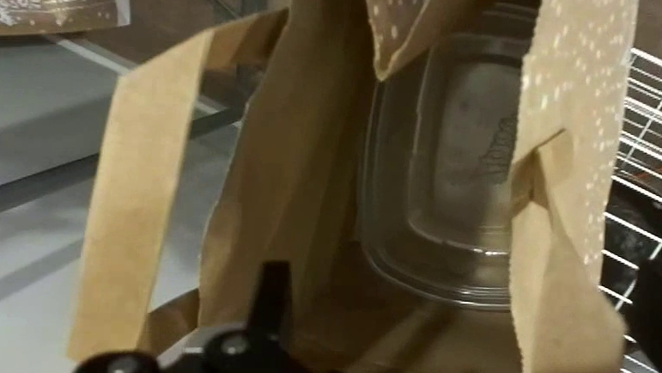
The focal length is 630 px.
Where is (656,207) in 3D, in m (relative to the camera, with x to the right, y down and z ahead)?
(0.404, 0.026, 0.771)

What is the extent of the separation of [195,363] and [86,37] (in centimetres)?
186.2

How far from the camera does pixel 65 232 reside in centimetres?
94.1

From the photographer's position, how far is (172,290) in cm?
90.1

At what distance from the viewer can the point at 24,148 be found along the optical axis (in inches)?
45.16

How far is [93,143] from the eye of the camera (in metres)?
1.266

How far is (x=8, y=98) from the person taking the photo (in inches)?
52.11

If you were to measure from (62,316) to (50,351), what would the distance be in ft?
0.216

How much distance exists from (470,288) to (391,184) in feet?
0.367

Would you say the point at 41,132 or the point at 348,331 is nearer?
the point at 348,331

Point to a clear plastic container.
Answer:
(456, 164)

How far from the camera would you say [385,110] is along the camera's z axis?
1.693ft

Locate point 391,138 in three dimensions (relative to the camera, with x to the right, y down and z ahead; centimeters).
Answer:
(5.1, -4.0, 53.4)

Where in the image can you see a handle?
(567, 327)

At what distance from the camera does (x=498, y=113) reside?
54.0 cm

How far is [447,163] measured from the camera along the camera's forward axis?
55.8 centimetres

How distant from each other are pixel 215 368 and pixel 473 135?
0.471m

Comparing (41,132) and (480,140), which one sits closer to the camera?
(480,140)
